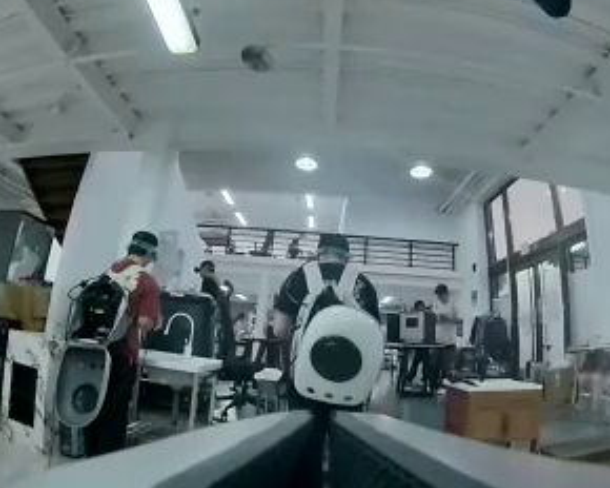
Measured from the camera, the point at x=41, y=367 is 1.784 metres away.
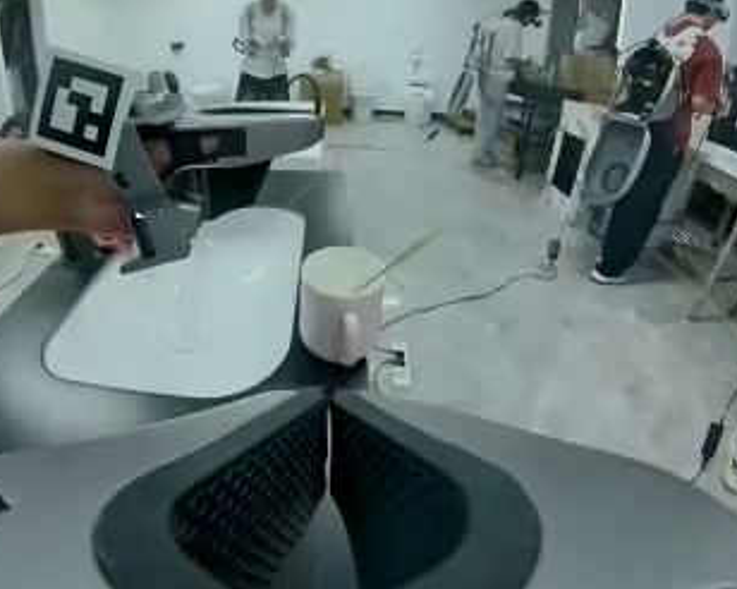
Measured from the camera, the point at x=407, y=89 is 4.563 metres away.
